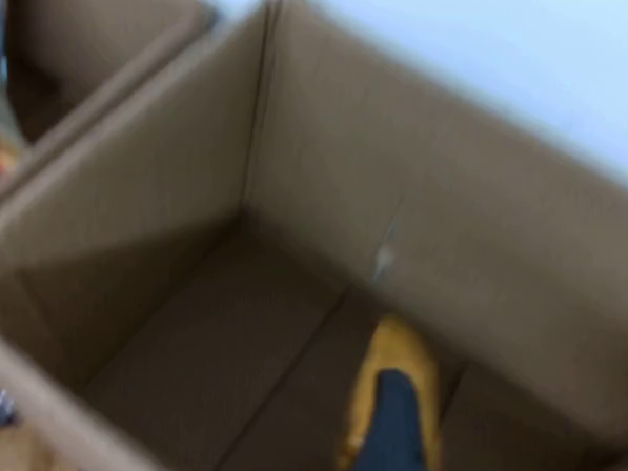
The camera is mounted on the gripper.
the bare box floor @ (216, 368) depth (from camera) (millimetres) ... 372
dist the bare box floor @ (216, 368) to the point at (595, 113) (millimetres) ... 242
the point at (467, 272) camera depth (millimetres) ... 324
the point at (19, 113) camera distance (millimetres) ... 416
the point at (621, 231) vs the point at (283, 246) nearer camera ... point at (621, 231)
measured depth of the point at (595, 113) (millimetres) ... 242
